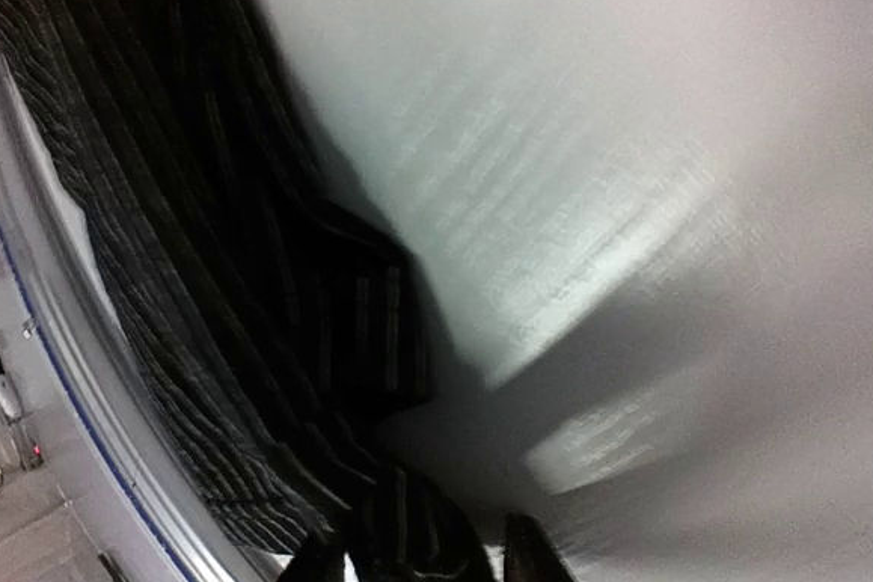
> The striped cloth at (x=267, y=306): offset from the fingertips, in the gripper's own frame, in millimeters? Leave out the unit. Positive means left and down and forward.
27, -46, 15
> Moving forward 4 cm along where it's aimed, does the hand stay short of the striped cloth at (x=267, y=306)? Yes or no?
No
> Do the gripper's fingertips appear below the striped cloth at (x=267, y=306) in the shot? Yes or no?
Yes
